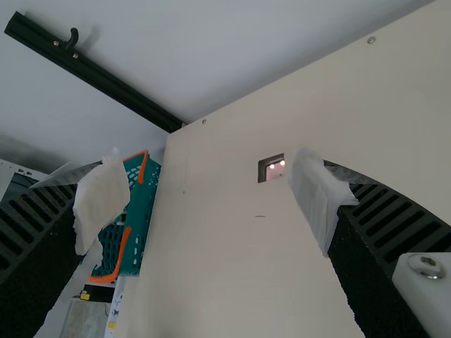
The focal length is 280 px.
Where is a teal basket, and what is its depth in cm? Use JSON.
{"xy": [122, 239], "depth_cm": 70.2}
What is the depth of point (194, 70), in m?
0.707
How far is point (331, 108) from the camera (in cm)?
50.6
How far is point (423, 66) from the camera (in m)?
0.419
